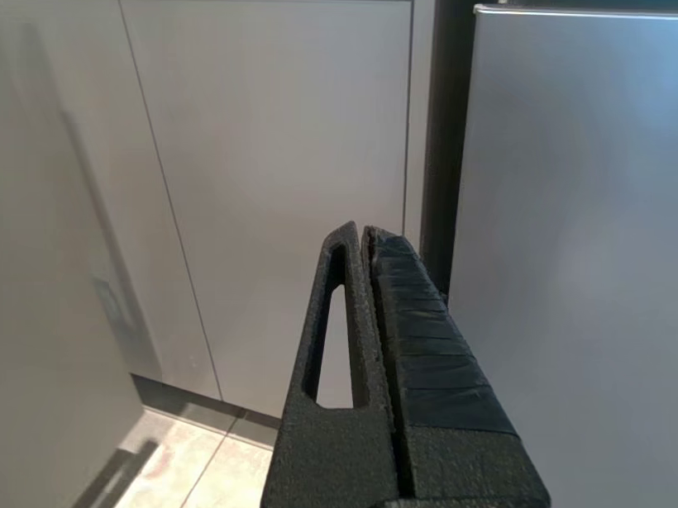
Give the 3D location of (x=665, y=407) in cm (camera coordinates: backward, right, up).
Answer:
(-49.3, 30.0, -14.2)

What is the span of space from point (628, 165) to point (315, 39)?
291mm

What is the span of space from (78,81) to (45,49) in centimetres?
5.0

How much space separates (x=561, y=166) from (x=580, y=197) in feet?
0.096

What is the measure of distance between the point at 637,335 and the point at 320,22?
1.291 ft

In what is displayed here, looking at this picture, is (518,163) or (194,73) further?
(194,73)

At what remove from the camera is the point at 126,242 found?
0.766m

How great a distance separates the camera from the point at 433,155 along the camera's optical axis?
545 mm

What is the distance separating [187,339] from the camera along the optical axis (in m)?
0.855

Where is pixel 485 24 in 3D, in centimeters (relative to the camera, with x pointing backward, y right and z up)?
(-37.2, 10.1, 15.8)

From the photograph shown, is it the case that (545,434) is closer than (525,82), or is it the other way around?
(525,82)

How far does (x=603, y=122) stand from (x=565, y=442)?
354 mm

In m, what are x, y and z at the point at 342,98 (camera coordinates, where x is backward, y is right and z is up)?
(-0.523, 0.003, 0.152)

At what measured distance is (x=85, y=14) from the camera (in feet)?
1.862

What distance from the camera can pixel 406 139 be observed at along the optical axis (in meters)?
0.526

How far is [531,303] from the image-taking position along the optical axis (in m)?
0.485

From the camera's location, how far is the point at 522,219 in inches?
17.37

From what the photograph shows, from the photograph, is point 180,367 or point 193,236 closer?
point 193,236

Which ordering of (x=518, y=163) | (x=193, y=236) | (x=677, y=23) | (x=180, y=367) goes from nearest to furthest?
(x=677, y=23), (x=518, y=163), (x=193, y=236), (x=180, y=367)

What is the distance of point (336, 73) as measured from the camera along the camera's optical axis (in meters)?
0.512

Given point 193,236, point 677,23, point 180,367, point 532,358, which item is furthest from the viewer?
point 180,367

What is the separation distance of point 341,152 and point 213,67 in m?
0.160

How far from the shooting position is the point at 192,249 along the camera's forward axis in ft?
2.375
